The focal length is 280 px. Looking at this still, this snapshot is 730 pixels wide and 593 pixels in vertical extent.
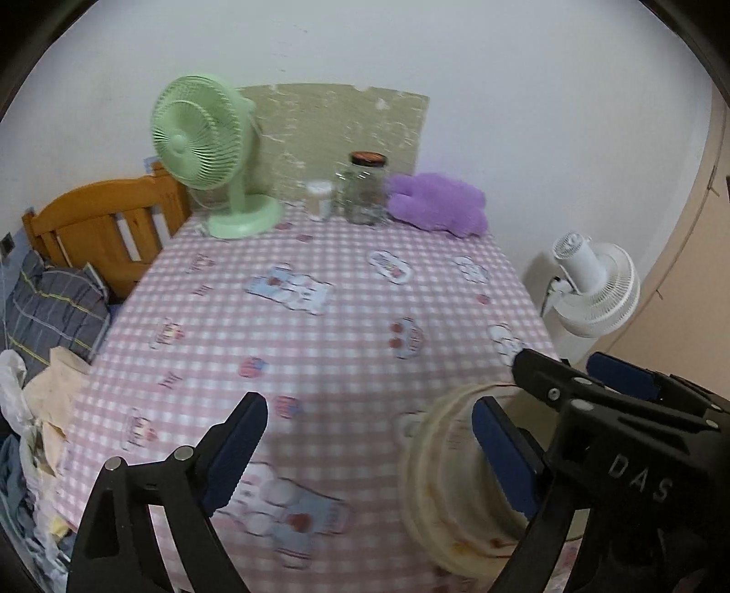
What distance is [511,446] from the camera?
7.8cm

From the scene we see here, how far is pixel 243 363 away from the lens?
0.307 metres

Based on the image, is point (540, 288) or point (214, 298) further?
point (540, 288)

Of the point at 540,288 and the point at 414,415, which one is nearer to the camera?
the point at 414,415

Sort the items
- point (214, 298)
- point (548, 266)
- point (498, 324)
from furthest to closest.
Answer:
point (548, 266), point (498, 324), point (214, 298)

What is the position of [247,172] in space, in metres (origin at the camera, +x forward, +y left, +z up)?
(0.540, 0.279, 0.338)

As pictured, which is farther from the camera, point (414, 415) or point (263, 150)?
point (263, 150)

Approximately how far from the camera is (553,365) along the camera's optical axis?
101 mm

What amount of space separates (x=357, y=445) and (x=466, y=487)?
11.6 cm

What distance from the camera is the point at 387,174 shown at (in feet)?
1.863

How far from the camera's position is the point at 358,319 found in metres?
0.375

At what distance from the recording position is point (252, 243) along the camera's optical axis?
468mm

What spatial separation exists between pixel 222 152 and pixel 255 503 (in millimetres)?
448

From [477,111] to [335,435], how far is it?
0.648 meters

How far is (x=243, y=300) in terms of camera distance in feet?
1.227

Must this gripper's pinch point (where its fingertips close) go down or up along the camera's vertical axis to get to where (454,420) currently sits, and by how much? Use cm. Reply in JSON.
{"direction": "down", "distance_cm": 5.7}

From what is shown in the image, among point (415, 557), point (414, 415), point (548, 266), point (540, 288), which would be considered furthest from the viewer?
point (540, 288)

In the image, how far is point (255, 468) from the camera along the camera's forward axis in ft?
0.752

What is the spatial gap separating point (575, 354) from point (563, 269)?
0.855 m

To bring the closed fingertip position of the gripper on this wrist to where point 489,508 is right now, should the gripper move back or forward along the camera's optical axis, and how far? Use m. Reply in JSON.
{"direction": "forward", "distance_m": 0.041}

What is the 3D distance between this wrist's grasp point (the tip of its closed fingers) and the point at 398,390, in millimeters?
188

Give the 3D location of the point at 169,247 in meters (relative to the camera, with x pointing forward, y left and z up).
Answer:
(0.439, 0.390, 0.139)

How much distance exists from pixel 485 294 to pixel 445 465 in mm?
320

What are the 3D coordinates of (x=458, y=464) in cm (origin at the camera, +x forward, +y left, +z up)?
(20.4, -7.6, -12.2)

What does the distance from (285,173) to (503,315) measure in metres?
0.536

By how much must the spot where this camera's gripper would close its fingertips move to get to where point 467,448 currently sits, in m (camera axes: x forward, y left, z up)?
(0.082, -0.086, -0.077)

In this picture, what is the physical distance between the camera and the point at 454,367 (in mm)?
339
